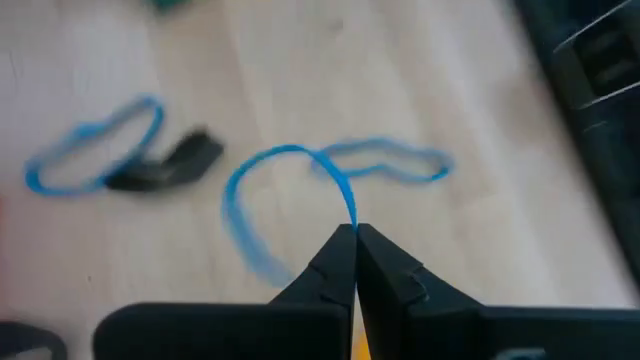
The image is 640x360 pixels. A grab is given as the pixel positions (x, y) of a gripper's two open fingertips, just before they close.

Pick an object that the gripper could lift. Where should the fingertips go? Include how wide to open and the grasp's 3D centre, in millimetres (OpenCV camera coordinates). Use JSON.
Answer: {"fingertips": [[164, 138], [183, 208]], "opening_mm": 41, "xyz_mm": [-81, -6, 174]}

